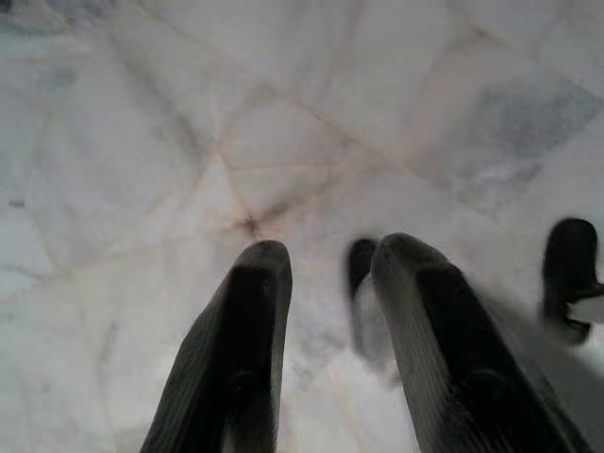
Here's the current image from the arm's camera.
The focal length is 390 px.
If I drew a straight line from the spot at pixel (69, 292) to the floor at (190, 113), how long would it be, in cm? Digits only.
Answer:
40
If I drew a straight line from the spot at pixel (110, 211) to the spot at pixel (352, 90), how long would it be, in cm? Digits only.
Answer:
48
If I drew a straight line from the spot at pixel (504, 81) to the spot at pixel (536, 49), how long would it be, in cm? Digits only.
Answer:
7
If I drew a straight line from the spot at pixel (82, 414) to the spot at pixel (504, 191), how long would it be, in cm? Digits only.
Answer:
86
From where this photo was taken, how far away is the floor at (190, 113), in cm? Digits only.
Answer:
68
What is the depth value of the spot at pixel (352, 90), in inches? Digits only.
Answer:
25
